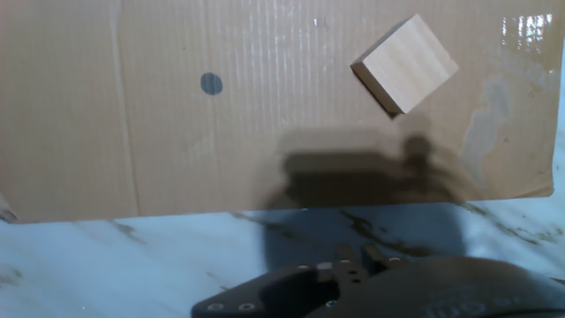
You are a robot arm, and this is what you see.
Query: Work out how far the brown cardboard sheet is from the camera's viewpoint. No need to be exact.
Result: It's about 40 cm away.
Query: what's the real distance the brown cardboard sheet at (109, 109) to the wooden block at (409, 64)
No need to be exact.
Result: 29 cm
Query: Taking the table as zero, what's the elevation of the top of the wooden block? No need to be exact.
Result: It reaches 6 cm.
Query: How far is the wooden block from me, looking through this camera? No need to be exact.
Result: Roughly 34 cm.
